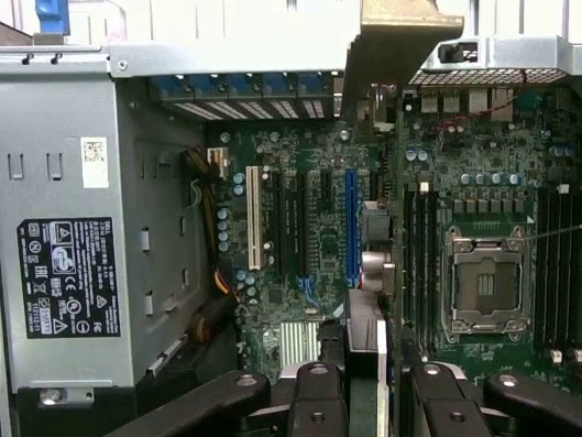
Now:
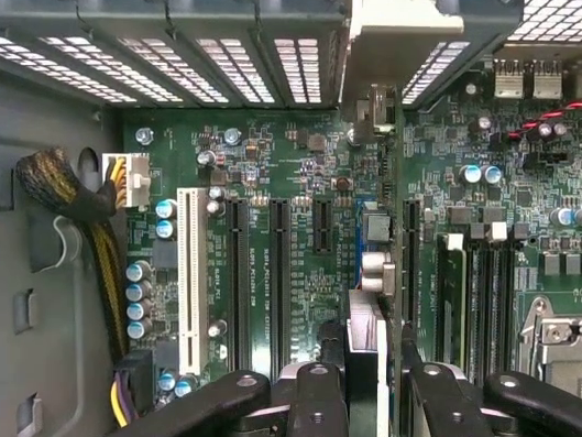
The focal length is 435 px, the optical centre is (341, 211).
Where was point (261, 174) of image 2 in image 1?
[291, 158]
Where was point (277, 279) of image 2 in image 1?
[301, 217]
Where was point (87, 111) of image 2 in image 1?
[196, 125]
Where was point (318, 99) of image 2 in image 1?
[322, 116]
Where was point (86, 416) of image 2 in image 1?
[200, 289]
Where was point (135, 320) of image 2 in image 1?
[223, 241]
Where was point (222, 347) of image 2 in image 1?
[271, 257]
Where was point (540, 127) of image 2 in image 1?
[448, 128]
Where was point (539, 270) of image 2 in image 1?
[452, 210]
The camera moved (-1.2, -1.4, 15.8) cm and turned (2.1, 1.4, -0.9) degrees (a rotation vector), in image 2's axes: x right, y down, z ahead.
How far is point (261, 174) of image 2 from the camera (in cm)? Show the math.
Match in image 1: (291, 158)
Lens distortion: small
Without the rotation = (291, 158) rotated by (-2.1, -1.4, 0.9) degrees = (281, 173)
Shift in x = 281 - 261 = 20 px
Pixels from centre = 281 - 341 = -60 px
Depth = (focal length * move right - pixels from centre * move ahead) / shift = (435 * (-1.2) - (-60) * 15.8) / 20 = (-522 - (-948)) / 20 = 426 / 20 = 21.3 cm
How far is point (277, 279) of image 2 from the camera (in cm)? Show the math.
Match in image 1: (301, 217)
Lens distortion: small
Without the rotation = (301, 217) rotated by (-2.1, -1.4, 0.9) degrees = (290, 232)
Shift in y = 232 - 279 = -47 px
Pixels from centre = 232 - 211 = 21 px
Depth = (focal length * move down - pixels from centre * move ahead) / shift = (435 * (-1.4) - 21 * 15.8) / (-47) = (-609 - 331.8) / (-47) = -940.8 / (-47) = 20.0 cm
